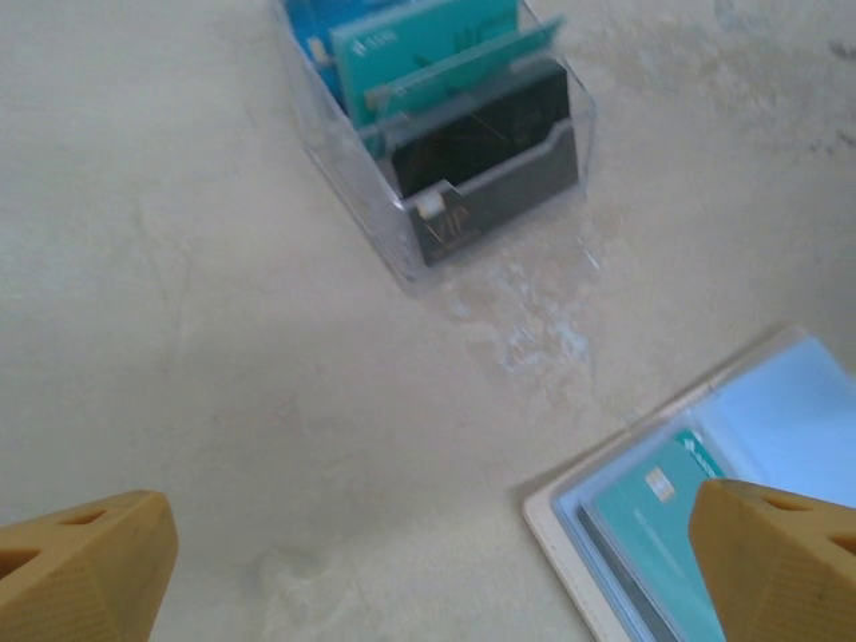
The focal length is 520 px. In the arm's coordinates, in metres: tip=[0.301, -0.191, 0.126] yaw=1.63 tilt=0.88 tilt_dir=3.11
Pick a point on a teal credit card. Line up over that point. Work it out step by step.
Teal credit card: at (644, 508)
Going straight down, the gripper lands at: (393, 529)
Gap right in the picture: about 0.096 m
Gap up in the picture: about 0.008 m
Picture right, in the arm's axes = (cos(yaw), sin(yaw)) = (cos(1.63), sin(1.63)) = (-0.059, 0.998)
Picture up, in the arm's axes = (-sin(yaw), cos(yaw)) = (-0.998, -0.059)
Move = gap right * picture right + gap up * picture up = 0.096 * (-0.059, 0.998) + 0.008 * (-0.998, -0.059) = (-0.014, 0.095) m
Target = tip + move = (0.301, -0.191) + (-0.014, 0.095) = (0.287, -0.096) m
Length of the move = sqrt((-0.014)^2 + 0.095^2) = 0.096 m
Lined up before moving (within 0.02 m)? 0.096 >= 0.02, so no
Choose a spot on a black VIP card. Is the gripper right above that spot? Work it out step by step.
Black VIP card: at (518, 110)
Going straight down, the gripper lands at: (393, 529)
Gap right in the picture: about 0.045 m
Gap up in the picture: about 0.161 m
Picture right, in the arm's axes = (cos(yaw), sin(yaw)) = (cos(1.63), sin(1.63)) = (-0.059, 0.998)
Picture up, in the arm's axes = (-sin(yaw), cos(yaw)) = (-0.998, -0.059)
Move = gap right * picture right + gap up * picture up = 0.045 * (-0.059, 0.998) + 0.161 * (-0.998, -0.059) = (-0.163, 0.035) m
Target = tip + move = (0.301, -0.191) + (-0.163, 0.035) = (0.138, -0.156) m
Length of the move = sqrt((-0.163)^2 + 0.035^2) = 0.167 m
Lined up (within 0.02 m)? 0.167 >= 0.02, so no
